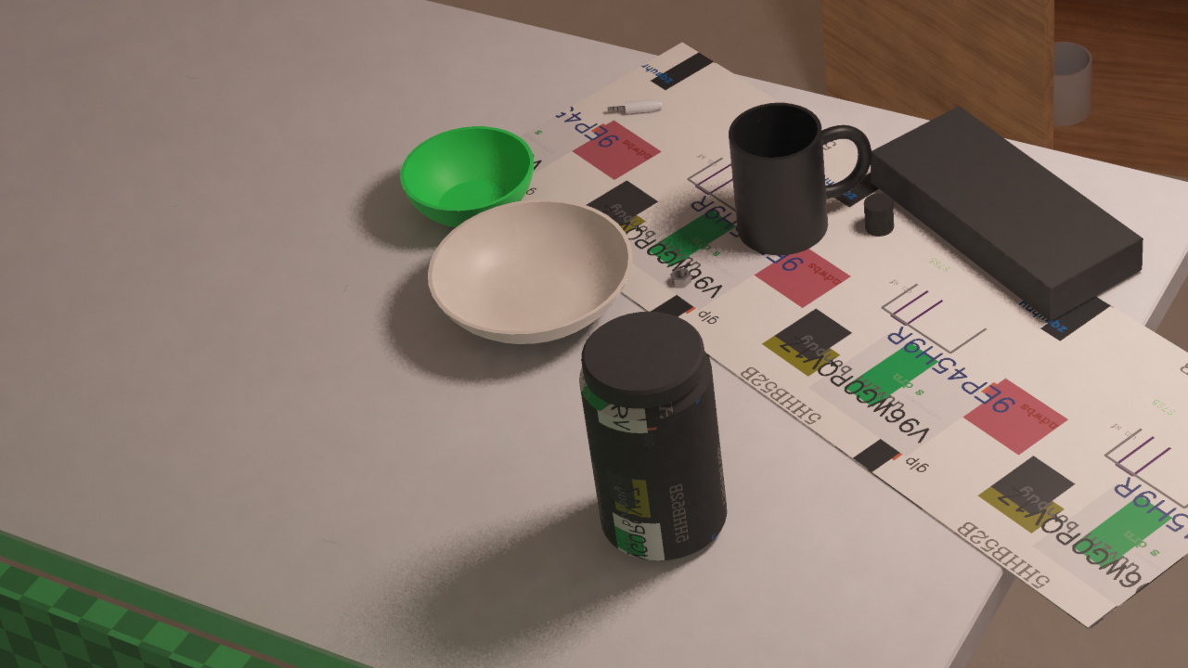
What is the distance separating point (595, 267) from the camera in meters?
1.903

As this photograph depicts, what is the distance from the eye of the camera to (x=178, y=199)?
203.4 centimetres

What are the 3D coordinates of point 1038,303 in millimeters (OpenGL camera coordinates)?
(304, 21, -1826)

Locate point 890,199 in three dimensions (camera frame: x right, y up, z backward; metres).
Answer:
(0.211, 0.096, -1.903)

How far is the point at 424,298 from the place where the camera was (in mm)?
1916

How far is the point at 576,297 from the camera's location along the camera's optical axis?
1890mm

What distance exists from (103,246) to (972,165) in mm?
647

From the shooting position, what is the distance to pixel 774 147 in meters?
1.920

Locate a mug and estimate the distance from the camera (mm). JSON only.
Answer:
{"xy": [786, 176], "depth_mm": 1859}

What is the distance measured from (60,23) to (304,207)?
1.169 feet

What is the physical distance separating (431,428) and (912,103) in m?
1.439

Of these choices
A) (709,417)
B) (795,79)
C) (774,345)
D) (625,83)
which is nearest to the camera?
(709,417)

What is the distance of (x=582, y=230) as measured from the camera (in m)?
1.916

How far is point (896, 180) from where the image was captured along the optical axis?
192.0 cm

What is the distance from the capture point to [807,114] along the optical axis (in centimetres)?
188.5

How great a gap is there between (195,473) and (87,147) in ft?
1.306

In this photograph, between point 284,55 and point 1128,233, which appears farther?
point 284,55

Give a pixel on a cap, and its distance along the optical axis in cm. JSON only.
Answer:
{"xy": [879, 214], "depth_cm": 189.6}
